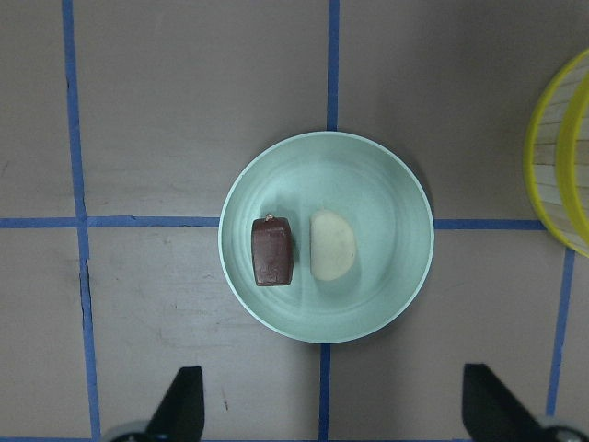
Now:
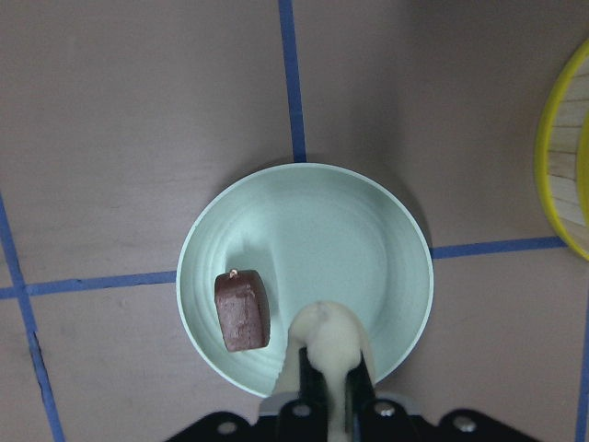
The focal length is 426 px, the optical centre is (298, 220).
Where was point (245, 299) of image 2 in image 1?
[277, 239]
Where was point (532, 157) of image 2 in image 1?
[521, 150]
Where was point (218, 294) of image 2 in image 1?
[255, 233]
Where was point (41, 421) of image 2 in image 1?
[78, 343]
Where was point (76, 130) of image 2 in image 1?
[152, 89]
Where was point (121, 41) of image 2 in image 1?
[200, 22]
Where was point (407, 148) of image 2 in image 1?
[420, 133]
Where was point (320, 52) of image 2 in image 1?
[357, 48]
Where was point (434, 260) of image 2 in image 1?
[435, 229]
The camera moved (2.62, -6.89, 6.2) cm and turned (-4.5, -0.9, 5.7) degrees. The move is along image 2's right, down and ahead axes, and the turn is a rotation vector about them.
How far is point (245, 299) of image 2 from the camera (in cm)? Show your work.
In image 1: (277, 239)
Lens distortion: small
With the camera's turn undone = (277, 239) rotated by (4.5, 0.9, -5.7) degrees = (284, 207)
Shift in y = 207 − 299 = -92 px
Pixels from centre = 207 − 220 = -13 px
Depth = (focal length × move down − pixels from centre × move ahead) ÷ shift = (426 × (-6.89) − (-13) × 6.2) ÷ (-92) = (-2935.14 − (-80.6)) ÷ (-92) = -2854.54 ÷ (-92) = 31.0 cm
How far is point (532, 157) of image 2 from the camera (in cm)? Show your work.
In image 1: (521, 150)
Lens distortion: small
With the camera's turn undone = (521, 150) rotated by (4.5, 0.9, -5.7) degrees = (524, 92)
Shift in y = 92 − 157 = -65 px
Pixels from centre = 92 − 220 = -128 px
Depth = (focal length × move down − pixels from centre × move ahead) ÷ shift = (426 × (-6.89) − (-128) × 6.2) ÷ (-65) = (-2935.14 − (-793.6)) ÷ (-65) = -2141.54 ÷ (-65) = 32.9 cm
